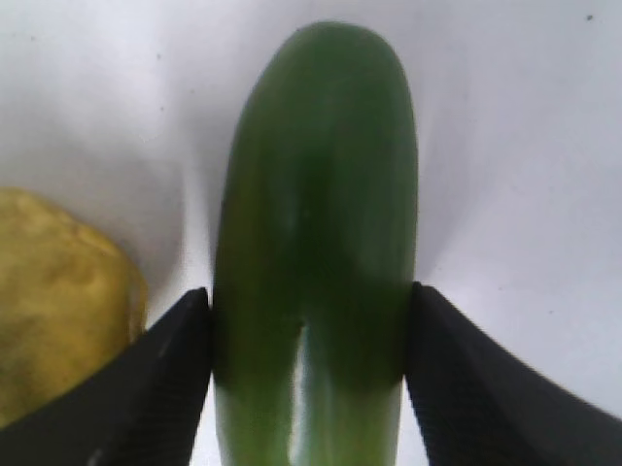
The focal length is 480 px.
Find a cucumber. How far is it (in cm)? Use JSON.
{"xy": [316, 248], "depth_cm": 9.2}
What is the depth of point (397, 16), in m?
0.108
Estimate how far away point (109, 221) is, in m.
0.130
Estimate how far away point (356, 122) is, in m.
0.093
